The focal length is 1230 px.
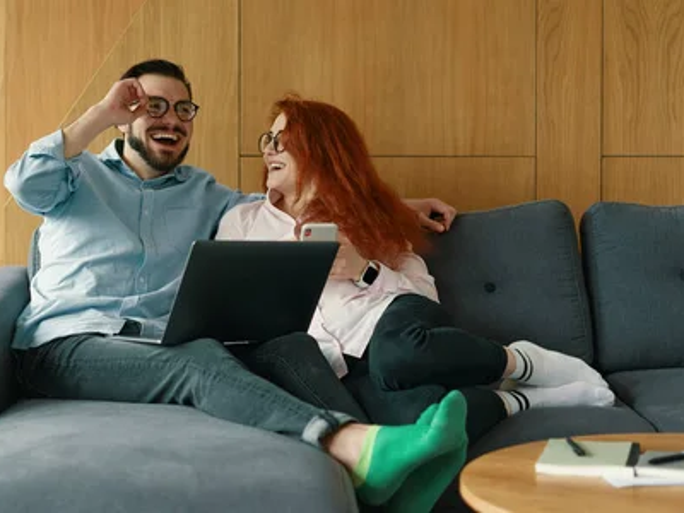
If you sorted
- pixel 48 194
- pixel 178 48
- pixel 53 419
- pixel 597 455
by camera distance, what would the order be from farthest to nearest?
pixel 178 48 → pixel 48 194 → pixel 53 419 → pixel 597 455

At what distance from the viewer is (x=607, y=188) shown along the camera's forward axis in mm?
3812

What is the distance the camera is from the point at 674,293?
11.1 ft

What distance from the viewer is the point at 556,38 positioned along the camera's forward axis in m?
3.74

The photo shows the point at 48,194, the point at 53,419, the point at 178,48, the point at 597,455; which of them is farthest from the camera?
the point at 178,48

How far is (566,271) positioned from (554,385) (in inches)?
17.4

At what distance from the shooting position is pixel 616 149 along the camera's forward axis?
3.79 metres

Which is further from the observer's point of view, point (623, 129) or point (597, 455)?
point (623, 129)

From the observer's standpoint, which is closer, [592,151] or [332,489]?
[332,489]

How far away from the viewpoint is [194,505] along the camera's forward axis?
6.42 feet

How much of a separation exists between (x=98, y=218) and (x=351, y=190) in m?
0.66

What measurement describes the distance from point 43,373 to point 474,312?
1.15 meters

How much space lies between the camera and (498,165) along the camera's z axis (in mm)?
3761

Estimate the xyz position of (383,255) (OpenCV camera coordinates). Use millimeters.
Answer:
(107, -2, 3145)

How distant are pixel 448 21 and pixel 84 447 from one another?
6.74 ft

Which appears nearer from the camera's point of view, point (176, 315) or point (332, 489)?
point (332, 489)

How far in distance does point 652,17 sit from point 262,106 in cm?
122

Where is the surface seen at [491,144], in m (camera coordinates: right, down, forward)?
(0.45, -0.34, 3.75)

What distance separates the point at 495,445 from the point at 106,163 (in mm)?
1286

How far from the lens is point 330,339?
304 centimetres

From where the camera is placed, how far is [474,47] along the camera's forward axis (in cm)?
373

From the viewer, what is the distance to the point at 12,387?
9.35 ft

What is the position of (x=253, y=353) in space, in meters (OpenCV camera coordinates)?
(-0.20, 0.22, 2.76)
